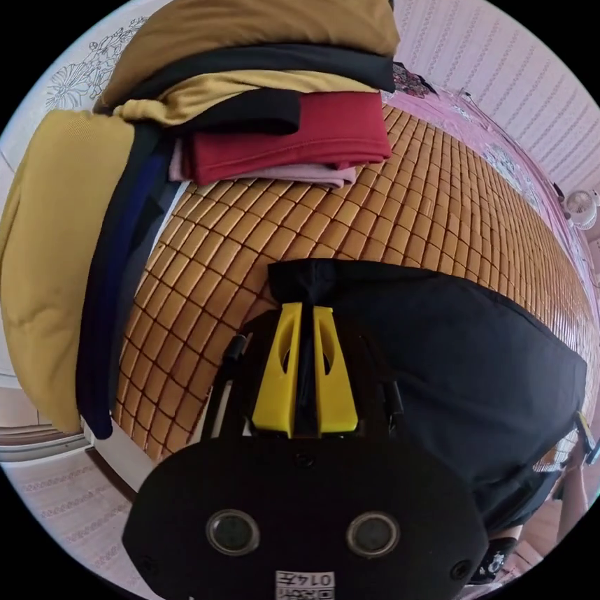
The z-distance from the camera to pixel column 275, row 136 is 17.8 centimetres.
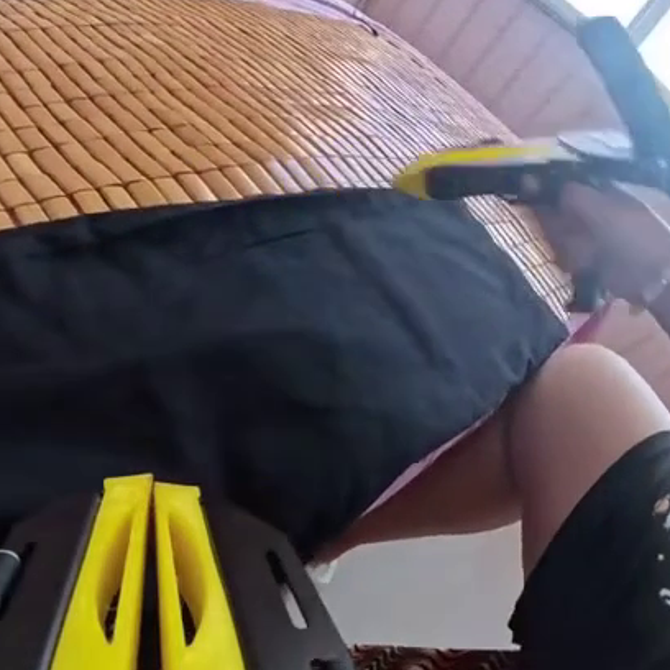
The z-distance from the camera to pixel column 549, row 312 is 70.9 centimetres.
